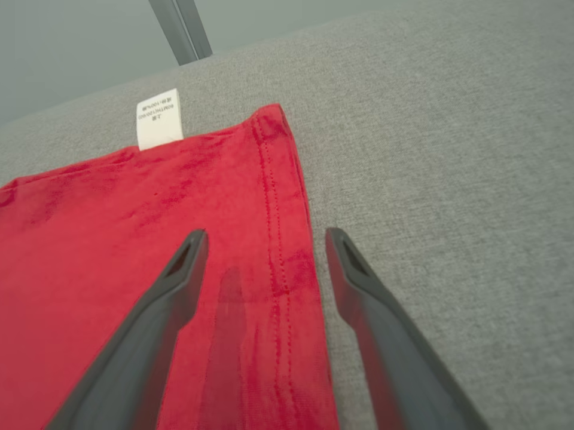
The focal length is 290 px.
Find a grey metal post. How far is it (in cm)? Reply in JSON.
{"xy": [180, 30], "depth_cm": 49.2}
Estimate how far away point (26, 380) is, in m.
0.119
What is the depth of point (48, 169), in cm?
20.8
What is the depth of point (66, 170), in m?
0.193
